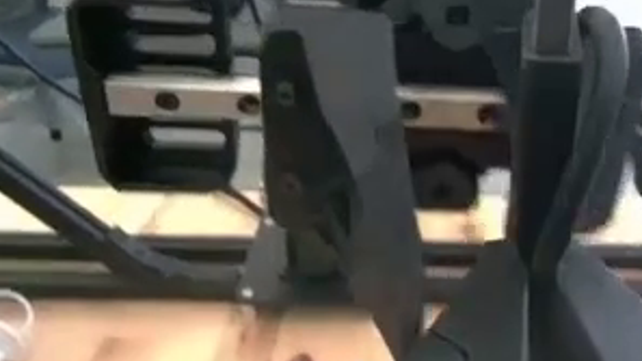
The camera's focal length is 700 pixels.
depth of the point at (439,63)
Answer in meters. It's 0.182 m away.
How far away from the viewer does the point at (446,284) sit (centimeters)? Its depth is about 61.6 cm.
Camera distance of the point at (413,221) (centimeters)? The point at (413,221) sits about 13.9 cm away.
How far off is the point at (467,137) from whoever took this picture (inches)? 7.2 in.
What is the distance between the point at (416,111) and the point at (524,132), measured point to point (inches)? 3.2 in
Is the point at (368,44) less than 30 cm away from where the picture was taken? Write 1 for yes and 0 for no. 1
